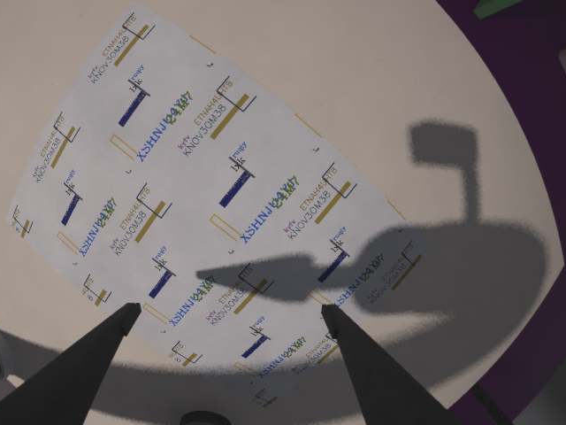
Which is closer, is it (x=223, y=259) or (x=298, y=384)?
(x=223, y=259)

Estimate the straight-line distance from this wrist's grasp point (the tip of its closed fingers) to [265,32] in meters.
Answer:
0.176

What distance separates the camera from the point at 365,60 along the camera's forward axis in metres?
0.175

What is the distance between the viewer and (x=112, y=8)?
0.461 feet

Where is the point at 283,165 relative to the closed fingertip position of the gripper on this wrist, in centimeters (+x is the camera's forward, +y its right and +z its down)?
(3.8, 2.9, -8.4)

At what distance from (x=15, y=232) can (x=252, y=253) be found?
207mm

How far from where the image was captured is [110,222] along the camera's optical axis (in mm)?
173

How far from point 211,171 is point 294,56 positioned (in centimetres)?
9.5

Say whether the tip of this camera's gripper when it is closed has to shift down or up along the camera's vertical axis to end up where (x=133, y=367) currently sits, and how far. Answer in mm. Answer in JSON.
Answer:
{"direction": "down", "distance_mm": 86}

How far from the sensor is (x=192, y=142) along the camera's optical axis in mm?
171

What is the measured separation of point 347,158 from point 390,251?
0.079 m

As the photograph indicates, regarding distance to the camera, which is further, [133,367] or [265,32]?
[133,367]

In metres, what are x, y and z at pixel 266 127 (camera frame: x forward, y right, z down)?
(0.176, -0.010, -0.054)

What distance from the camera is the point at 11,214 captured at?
0.158 meters

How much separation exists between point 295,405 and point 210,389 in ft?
0.282

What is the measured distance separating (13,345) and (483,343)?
540mm

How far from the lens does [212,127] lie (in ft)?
0.561

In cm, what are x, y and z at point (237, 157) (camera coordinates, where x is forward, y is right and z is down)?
(17.7, -2.9, -3.6)

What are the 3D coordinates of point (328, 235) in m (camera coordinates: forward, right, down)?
(0.197, 0.032, 0.016)

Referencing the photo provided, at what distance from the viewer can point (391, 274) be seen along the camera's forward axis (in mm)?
211

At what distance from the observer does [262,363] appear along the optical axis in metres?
0.213

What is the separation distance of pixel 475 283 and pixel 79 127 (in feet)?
1.205

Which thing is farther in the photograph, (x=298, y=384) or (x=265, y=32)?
(x=298, y=384)

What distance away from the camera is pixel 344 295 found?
209 mm
